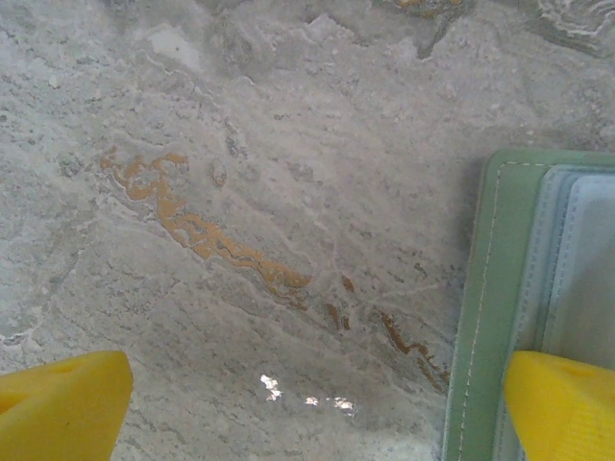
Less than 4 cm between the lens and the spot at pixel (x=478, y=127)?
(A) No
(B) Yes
A
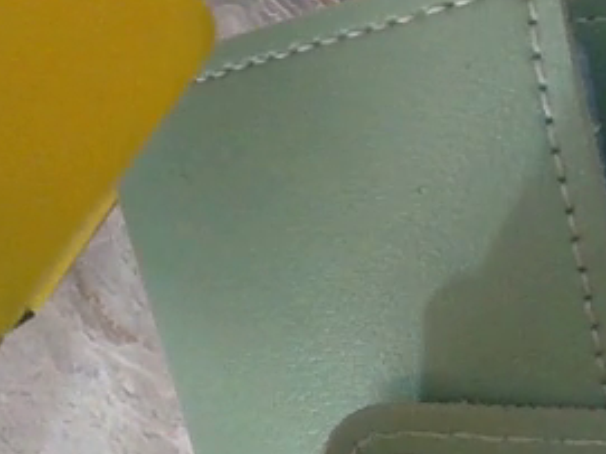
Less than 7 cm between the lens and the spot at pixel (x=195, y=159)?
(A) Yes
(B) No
B
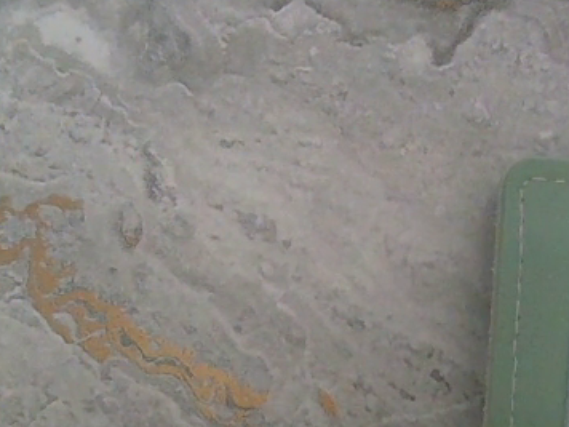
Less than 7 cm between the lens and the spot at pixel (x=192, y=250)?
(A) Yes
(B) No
B
